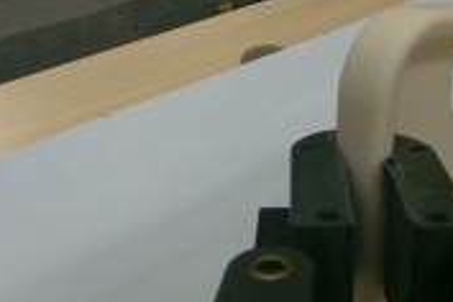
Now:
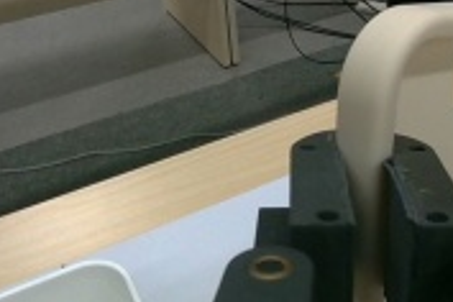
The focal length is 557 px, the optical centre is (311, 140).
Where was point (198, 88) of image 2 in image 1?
[64, 18]
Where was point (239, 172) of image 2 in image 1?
[24, 124]
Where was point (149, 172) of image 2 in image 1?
out of view
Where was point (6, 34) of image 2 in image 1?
out of view
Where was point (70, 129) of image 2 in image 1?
out of view
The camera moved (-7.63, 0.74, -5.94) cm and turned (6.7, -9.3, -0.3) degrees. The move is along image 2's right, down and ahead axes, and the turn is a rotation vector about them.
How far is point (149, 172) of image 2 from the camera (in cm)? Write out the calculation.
In image 1: out of view, so can't triangulate
Depth by eye: about 48.0 cm
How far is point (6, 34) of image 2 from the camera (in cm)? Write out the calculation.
In image 1: out of view, so can't triangulate
Depth by eye: about 196.1 cm
